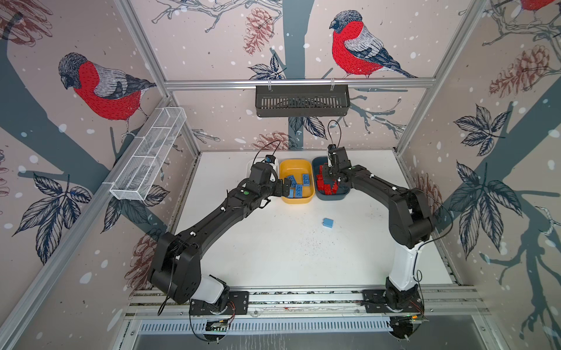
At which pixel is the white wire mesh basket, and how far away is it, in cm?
(133, 183), 70.7 cm
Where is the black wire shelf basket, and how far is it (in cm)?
(286, 101), 108.1 cm
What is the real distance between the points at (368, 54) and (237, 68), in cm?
55.3
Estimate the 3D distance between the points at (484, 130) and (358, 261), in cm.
63.5
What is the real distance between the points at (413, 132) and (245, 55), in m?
0.937
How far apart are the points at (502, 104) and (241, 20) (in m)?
0.910
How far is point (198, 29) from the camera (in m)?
0.812
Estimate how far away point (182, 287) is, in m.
0.417
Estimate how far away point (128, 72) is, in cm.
75.4
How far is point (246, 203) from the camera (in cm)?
58.4
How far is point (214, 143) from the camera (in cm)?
123.8
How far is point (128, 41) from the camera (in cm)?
77.1
